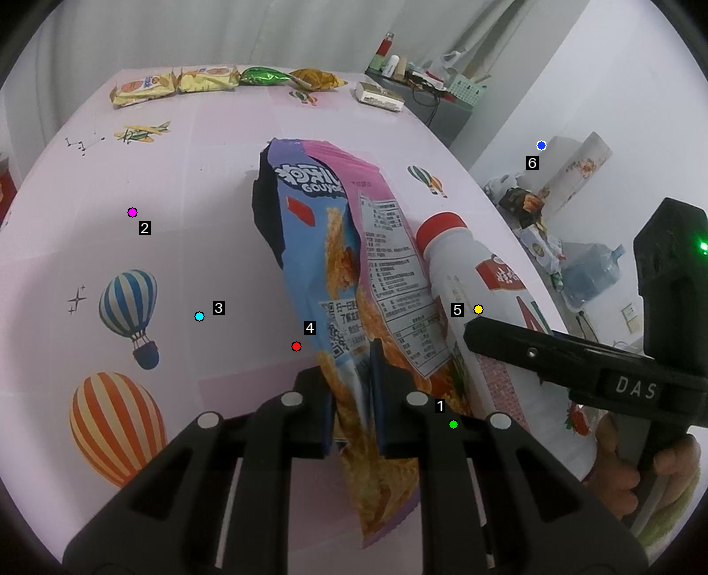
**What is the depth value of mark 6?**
Around 127.5 cm.

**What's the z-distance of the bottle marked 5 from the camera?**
Around 13.5 cm.

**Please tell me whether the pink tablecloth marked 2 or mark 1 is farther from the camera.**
The pink tablecloth marked 2.

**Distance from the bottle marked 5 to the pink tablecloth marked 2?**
Around 23.6 cm.

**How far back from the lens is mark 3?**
Around 13.0 cm.

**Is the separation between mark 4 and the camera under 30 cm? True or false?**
True.

